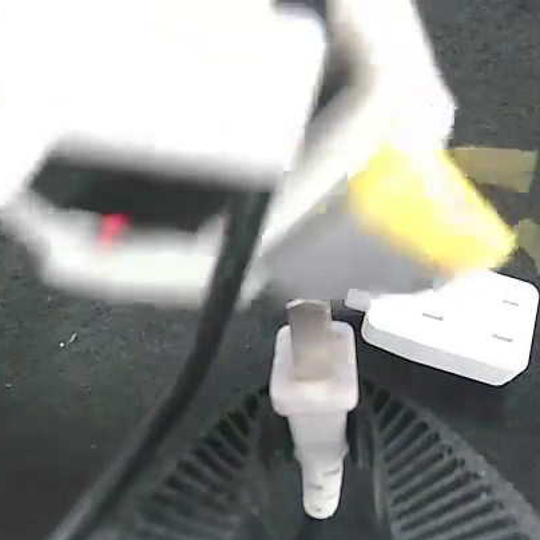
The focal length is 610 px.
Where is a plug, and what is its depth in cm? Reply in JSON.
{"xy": [313, 388], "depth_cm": 11.6}
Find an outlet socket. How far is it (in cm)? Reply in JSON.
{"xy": [457, 328], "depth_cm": 17.3}
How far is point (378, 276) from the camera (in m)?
0.09
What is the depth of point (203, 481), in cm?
9.5
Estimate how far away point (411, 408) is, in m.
0.12
